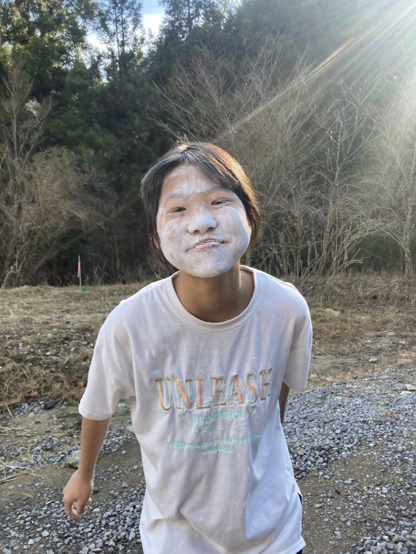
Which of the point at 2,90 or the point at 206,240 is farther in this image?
the point at 2,90

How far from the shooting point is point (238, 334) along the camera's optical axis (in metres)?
1.15

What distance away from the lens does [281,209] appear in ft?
36.1

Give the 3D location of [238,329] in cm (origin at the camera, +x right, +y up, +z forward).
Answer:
(8, -14, 115)

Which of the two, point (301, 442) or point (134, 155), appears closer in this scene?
point (301, 442)

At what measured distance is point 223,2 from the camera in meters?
16.3

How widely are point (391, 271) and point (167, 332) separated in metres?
13.6

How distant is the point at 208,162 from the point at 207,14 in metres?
17.9

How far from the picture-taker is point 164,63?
15461 mm

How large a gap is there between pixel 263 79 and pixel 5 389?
33.8 ft

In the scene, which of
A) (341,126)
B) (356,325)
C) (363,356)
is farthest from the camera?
(341,126)

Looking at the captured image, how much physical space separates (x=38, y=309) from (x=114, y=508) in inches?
222

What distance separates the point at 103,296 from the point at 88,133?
24.5ft

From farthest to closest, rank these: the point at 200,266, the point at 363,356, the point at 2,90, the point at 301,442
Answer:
the point at 2,90 → the point at 363,356 → the point at 301,442 → the point at 200,266

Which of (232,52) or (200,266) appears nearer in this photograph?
(200,266)

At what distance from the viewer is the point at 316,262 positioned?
33.1 feet

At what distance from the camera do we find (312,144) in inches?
490

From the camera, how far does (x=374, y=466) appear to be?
290cm

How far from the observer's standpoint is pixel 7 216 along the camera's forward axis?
13.5m

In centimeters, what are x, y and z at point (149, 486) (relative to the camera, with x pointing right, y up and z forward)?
(-15, -56, 118)

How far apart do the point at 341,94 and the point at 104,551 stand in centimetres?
1413

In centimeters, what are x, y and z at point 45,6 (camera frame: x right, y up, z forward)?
(-578, 963, 1577)

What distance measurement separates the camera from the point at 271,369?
3.91ft
